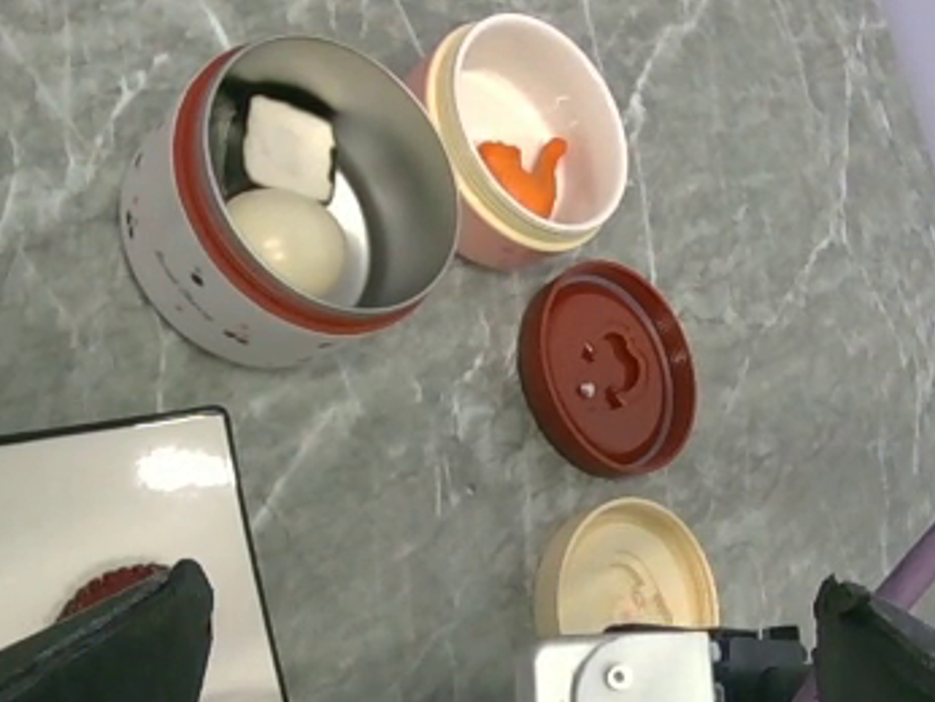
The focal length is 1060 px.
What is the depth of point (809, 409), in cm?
70.8
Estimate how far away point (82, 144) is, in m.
0.412
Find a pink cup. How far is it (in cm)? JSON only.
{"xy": [560, 68], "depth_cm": 53.5}
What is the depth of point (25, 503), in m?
0.360
